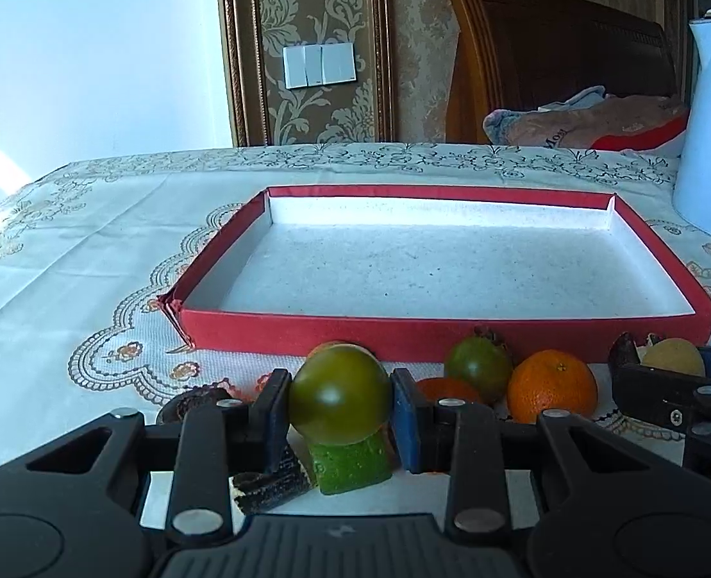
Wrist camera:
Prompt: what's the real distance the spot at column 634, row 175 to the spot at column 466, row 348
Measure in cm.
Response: 47.7 cm

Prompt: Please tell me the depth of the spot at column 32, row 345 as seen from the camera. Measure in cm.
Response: 27.5 cm

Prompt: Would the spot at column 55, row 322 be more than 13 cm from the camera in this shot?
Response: Yes

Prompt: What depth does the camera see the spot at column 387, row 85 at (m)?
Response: 1.079 m

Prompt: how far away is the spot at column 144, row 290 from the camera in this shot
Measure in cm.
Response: 33.5 cm

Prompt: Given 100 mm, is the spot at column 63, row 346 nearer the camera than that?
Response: No

